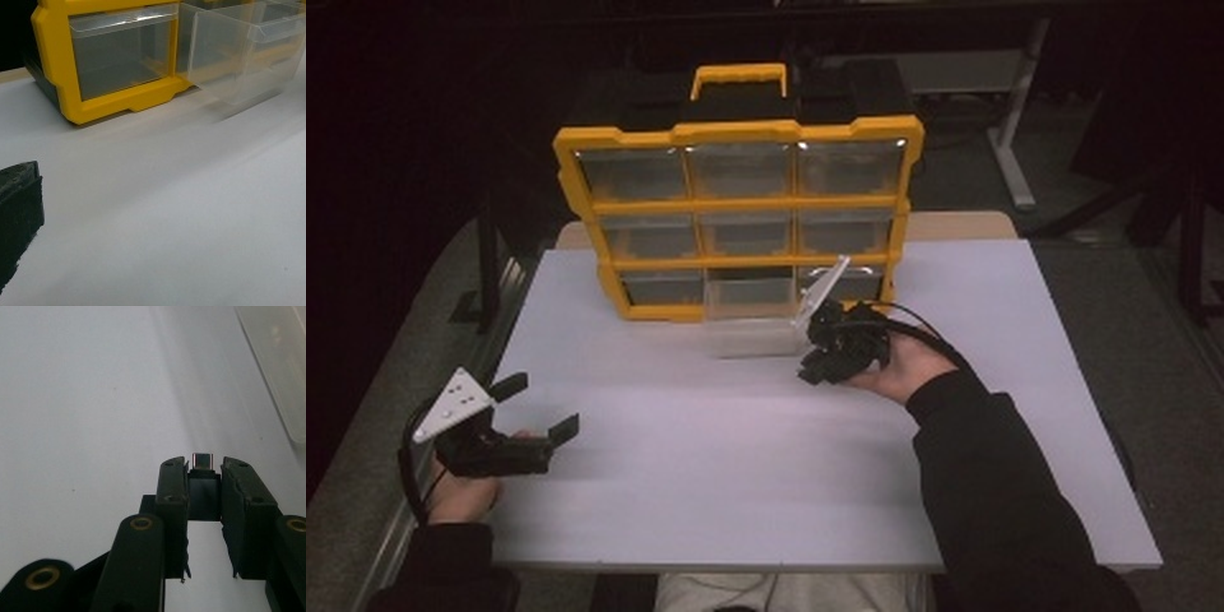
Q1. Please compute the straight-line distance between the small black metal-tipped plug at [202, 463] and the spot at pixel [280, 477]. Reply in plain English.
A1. They're about 10.6 centimetres apart.

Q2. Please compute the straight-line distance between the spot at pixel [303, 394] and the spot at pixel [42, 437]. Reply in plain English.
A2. They're about 17.9 centimetres apart.

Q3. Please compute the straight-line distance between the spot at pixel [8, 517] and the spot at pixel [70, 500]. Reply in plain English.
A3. They're about 3.9 centimetres apart.

